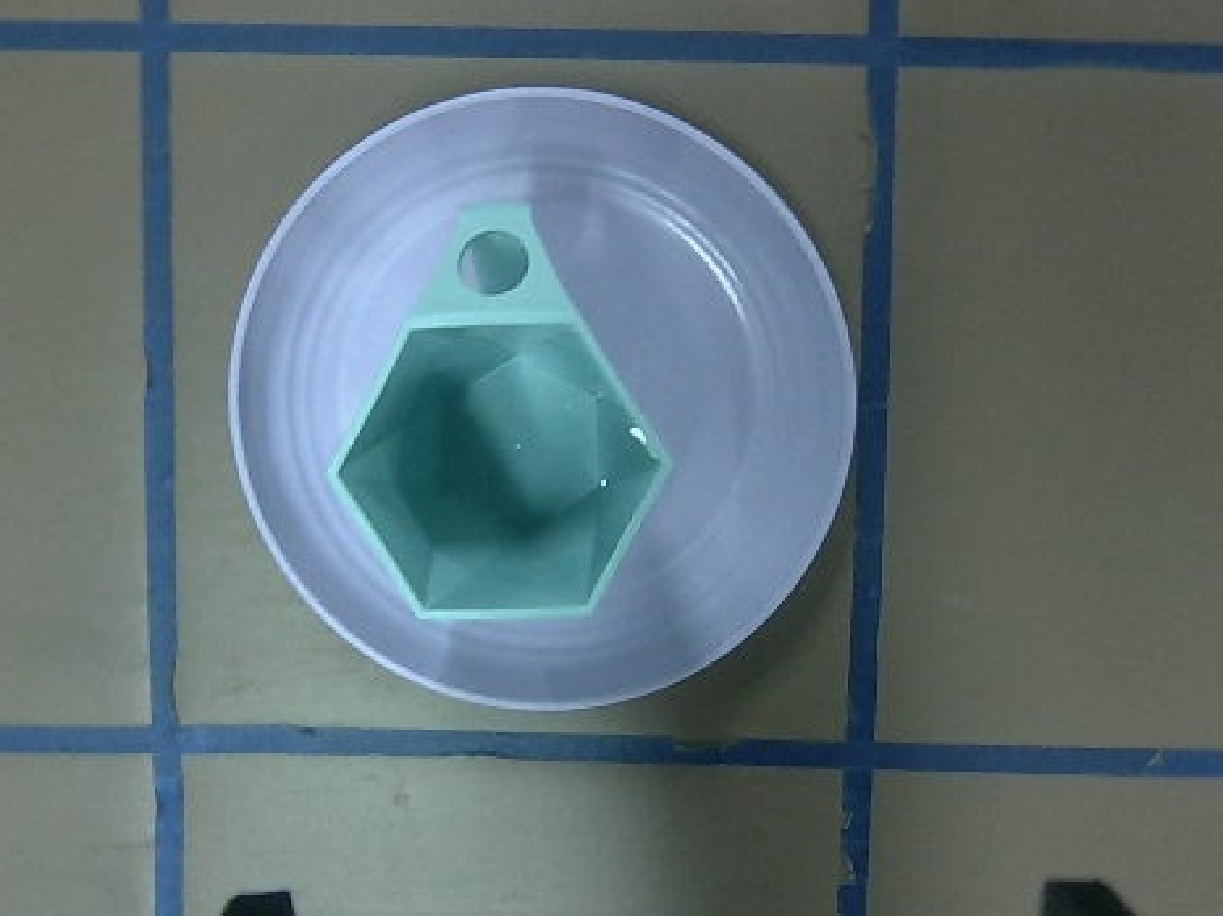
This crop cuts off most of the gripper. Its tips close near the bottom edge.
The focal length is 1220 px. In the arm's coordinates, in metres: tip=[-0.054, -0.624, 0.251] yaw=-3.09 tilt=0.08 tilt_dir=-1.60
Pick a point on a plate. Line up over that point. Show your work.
Plate: at (691, 269)
Spot straight below the gripper: (605, 620)
Offset right in the image: about 0.031 m
Offset up in the image: about 0.119 m
Image right, in the arm's axes = (cos(yaw), sin(yaw)) = (cos(-3.09), sin(-3.09)) = (-0.999, -0.052)
Image up, in the arm's axes = (-sin(yaw), cos(yaw)) = (0.052, -0.999)
Move = offset right * image right + offset up * image up = 0.031 * (-0.999, -0.052) + 0.119 * (0.052, -0.999) = (-0.025, -0.120) m
New position = tip + move = (-0.054, -0.624) + (-0.025, -0.120) = (-0.079, -0.744) m
Length of the move = sqrt((-0.025)^2 + (-0.120)^2) = 0.123 m
Lined up before moving (within 0.02 m)? 0.123 >= 0.02, so no
